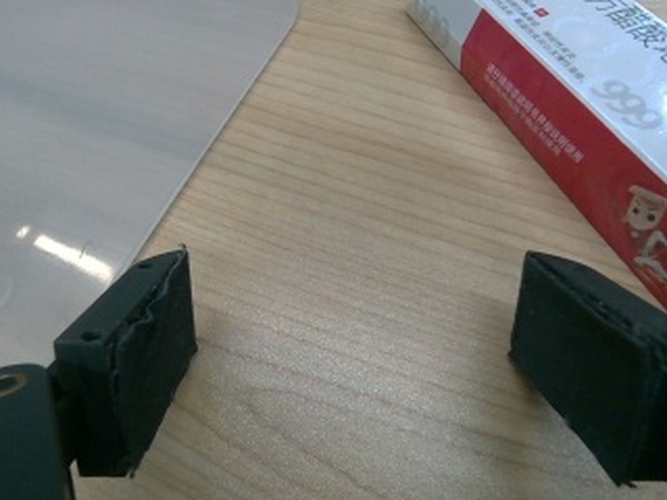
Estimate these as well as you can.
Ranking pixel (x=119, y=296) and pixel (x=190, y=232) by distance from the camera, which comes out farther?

pixel (x=190, y=232)

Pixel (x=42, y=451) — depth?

about 1.9 inches

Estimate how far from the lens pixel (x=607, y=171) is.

about 4.4 inches

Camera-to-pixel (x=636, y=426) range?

about 2.6 inches

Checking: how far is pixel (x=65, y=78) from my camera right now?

about 5.6 inches

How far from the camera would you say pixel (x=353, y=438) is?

about 3.7 inches

